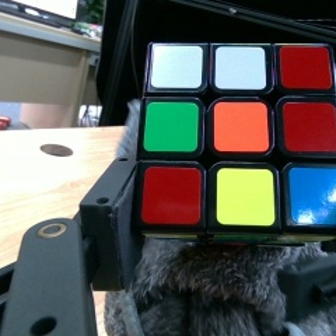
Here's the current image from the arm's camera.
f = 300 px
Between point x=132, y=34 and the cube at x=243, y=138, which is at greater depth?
Point x=132, y=34 is the more distant one.
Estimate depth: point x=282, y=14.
Roughly 113.6 cm.
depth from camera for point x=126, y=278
8.2 cm from the camera.
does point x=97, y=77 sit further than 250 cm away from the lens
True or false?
false
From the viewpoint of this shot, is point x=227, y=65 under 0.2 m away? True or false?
true
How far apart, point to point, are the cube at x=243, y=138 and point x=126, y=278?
Looks like 5.1 cm.
